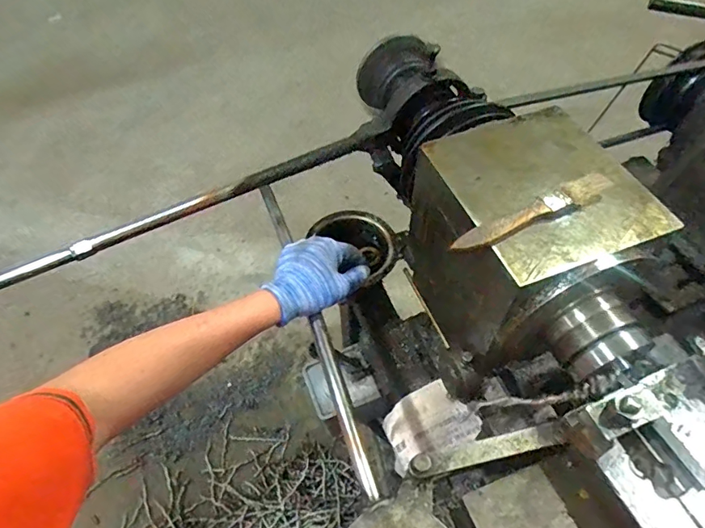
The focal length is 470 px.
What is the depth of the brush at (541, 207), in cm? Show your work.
Opposite edges: (450, 247), (609, 180)
Actual size across the view ~ 13.9 cm
Size in the image = sqrt((609 - 450)**2 + (247 - 180)**2) = 173 px
Distance = focal length * actual size / size in the image = 470 * 13.9 / 173 = 37.8 cm
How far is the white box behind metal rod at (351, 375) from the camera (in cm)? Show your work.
Opposite edges: (310, 397), (371, 373)
Actual size across the view ~ 9.4 cm
Size in the image = sqrt((371 - 310)**2 + (397 - 373)**2) = 66 px
Distance = focal length * actual size / size in the image = 470 * 9.4 / 66 = 66.9 cm
